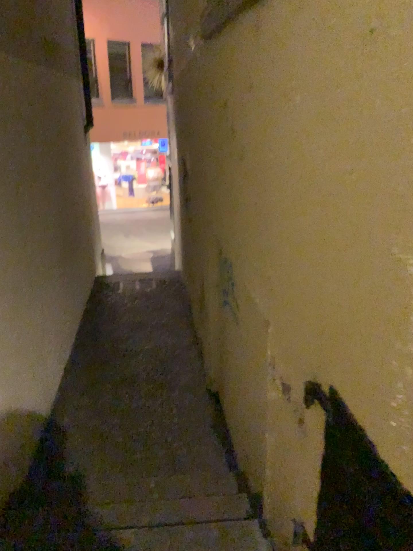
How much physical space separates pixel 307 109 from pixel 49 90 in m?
3.97

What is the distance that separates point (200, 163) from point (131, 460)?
2.27 meters

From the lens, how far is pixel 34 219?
3588 millimetres

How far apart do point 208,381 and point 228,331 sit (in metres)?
1.05

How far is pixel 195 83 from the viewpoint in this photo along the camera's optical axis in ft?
10.6

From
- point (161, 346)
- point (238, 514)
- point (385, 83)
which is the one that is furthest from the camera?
point (161, 346)

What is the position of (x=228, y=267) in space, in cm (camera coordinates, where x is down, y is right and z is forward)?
(-2, 13, 271)

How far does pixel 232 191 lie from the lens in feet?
7.20

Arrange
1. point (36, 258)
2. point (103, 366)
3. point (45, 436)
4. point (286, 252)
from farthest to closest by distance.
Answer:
1. point (103, 366)
2. point (36, 258)
3. point (45, 436)
4. point (286, 252)

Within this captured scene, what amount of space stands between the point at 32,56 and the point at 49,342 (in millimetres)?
2422

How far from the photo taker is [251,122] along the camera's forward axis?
1.73 m

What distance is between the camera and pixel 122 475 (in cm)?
278

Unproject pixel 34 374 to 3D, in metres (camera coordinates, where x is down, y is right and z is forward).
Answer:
(0.74, -1.21, 3.26)

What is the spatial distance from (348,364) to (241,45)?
131cm

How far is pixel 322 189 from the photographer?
3.69 feet

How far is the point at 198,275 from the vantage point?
4.88m

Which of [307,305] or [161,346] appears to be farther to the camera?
[161,346]

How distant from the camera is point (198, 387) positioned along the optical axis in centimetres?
392

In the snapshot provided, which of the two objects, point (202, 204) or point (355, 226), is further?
point (202, 204)

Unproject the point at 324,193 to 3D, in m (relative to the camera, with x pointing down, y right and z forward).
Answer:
(-0.18, 0.29, 1.12)

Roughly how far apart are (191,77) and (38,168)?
1463 mm

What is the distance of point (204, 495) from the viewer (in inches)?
92.7

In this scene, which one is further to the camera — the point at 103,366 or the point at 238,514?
the point at 103,366
